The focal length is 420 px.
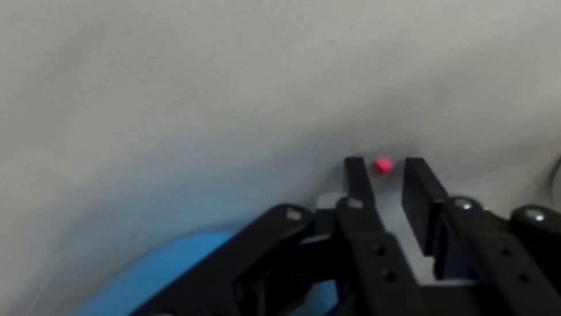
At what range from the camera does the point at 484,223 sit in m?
0.11

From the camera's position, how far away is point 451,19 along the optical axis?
13.2 cm

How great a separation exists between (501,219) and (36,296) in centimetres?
22.7

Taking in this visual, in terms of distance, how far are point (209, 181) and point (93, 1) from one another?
0.258 ft

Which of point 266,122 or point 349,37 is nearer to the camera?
point 349,37

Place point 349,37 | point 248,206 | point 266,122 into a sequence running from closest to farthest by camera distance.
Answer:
point 349,37
point 266,122
point 248,206

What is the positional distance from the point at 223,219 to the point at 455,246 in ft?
0.35

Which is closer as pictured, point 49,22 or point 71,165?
point 49,22

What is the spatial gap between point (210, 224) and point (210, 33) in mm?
90

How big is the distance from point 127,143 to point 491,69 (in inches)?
5.41

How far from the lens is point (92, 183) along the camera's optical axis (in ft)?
0.60

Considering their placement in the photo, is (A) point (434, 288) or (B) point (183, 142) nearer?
(A) point (434, 288)

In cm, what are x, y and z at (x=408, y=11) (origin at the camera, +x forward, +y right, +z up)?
(13.2, 4.1, 4.7)

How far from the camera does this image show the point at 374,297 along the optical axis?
0.08 metres

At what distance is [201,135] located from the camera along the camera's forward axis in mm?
166

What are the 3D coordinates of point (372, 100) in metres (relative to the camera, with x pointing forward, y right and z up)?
(0.152, 0.033, 0.021)

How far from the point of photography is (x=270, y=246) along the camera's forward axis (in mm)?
106

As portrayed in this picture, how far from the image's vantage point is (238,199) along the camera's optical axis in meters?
0.18

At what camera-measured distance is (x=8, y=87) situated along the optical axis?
157 mm

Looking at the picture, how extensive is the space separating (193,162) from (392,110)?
81 mm

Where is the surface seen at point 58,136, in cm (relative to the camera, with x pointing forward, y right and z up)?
(16.9, -8.6, 0.8)

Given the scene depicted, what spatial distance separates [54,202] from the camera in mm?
191

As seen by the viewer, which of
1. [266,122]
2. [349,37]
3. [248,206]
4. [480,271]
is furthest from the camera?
[248,206]
